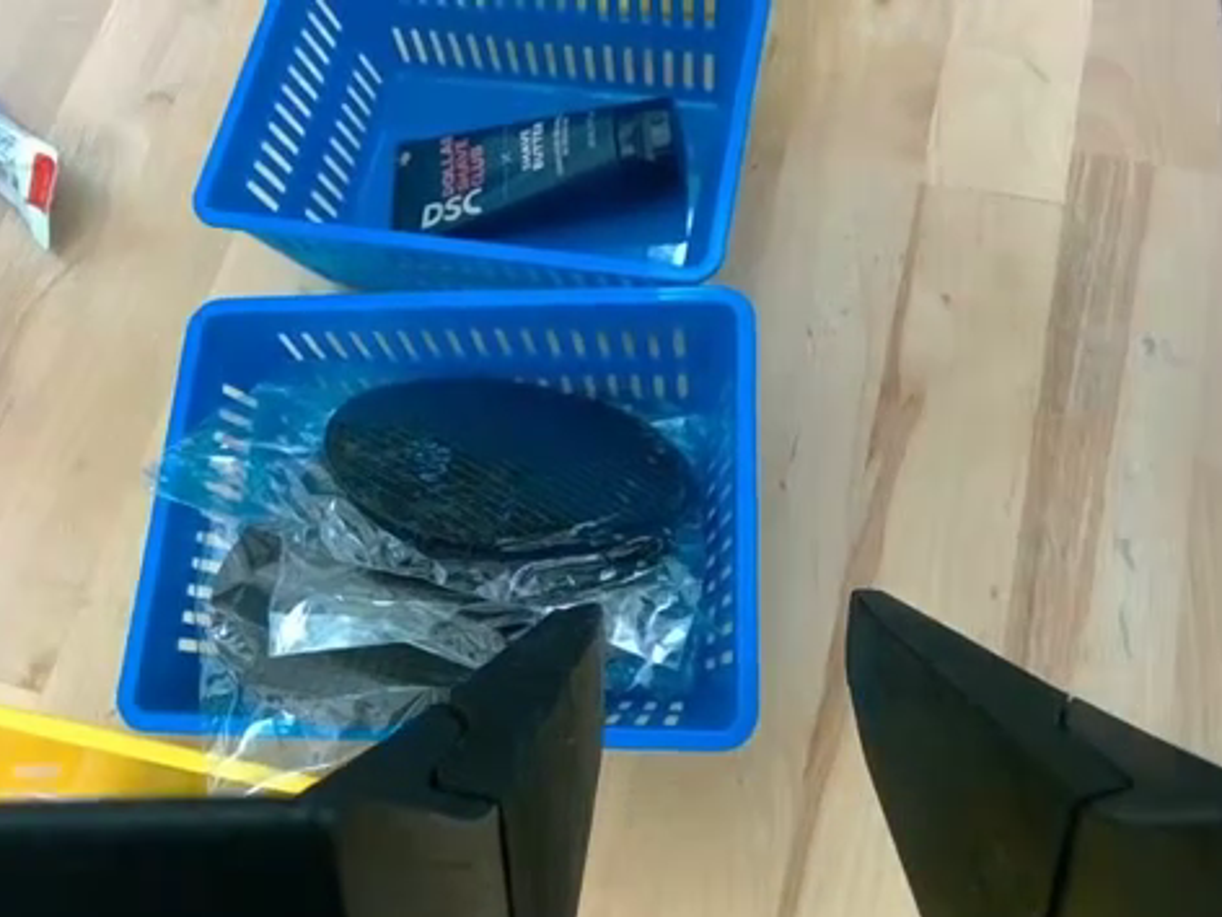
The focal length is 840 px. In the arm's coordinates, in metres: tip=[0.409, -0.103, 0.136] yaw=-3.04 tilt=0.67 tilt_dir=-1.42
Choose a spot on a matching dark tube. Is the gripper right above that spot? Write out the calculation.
Matching dark tube: pixel (534, 169)
Where the gripper would land: (703, 681)
Offset right in the picture ≈ -0.050 m
Offset up in the picture ≈ 0.163 m
Picture right, in the arm's axes = (cos(yaw), sin(yaw)) = (cos(-3.04), sin(-3.04)) = (-0.995, -0.101)
Picture up, in the arm's axes = (-sin(yaw), cos(yaw)) = (0.101, -0.995)
Move = offset right · picture right + offset up · picture up = -0.050 · (-0.995, -0.101) + 0.163 · (0.101, -0.995) = (0.066, -0.157) m
Goal = tip + move = (0.409, -0.103) + (0.066, -0.157) = (0.475, -0.260) m
Distance to move = √(0.066² + (-0.157)²) = 0.170 m
Lined up (within 0.02 m)? 0.170 ≥ 0.02, so no
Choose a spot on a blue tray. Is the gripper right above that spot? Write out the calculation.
Blue tray: pixel (700, 560)
Where the gripper would land: (703, 681)
Offset right in the picture ≈ 0.000 m
Offset up in the picture ≈ 0.028 m
Picture right, in the arm's axes = (cos(yaw), sin(yaw)) = (cos(-3.04), sin(-3.04)) = (-0.995, -0.101)
Picture up, in the arm's axes = (-sin(yaw), cos(yaw)) = (0.101, -0.995)
Move = offset right · picture right + offset up · picture up = 0.000 · (-0.995, -0.101) + 0.028 · (0.101, -0.995) = (0.003, -0.028) m
Goal = tip + move = (0.409, -0.103) + (0.003, -0.028) = (0.412, -0.131) m
Distance to move = √(0.003² + (-0.028)²) = 0.028 m
Lined up (within 0.02 m)? 0.028 ≥ 0.02, so no
